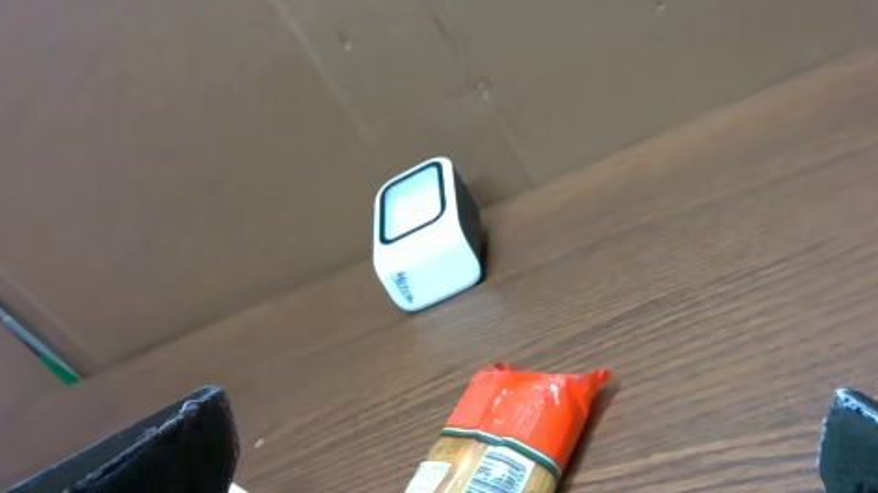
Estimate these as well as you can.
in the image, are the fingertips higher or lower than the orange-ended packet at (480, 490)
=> higher
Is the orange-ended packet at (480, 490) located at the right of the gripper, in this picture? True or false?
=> false
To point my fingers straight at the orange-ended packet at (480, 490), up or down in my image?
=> down
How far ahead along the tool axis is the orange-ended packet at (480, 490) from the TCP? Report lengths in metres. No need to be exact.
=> 0.14
